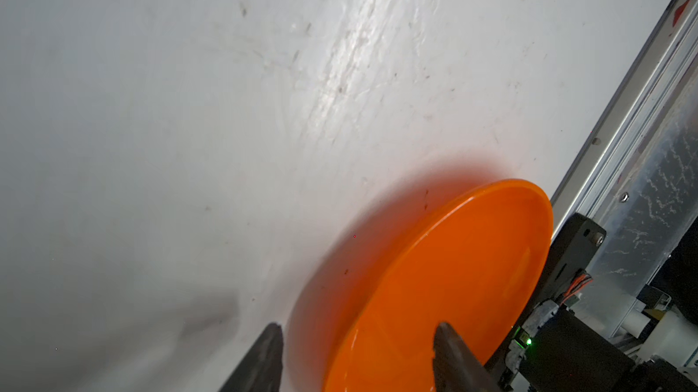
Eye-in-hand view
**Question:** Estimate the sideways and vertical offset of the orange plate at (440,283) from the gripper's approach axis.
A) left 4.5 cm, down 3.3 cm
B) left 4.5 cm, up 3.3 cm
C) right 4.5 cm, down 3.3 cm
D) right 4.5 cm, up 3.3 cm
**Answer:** C)

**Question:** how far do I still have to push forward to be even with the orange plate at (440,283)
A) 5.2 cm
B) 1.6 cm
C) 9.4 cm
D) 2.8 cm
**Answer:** A)

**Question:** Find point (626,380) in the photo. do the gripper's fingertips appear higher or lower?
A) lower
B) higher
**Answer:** B)

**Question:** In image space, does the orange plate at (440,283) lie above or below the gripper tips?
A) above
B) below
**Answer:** A)

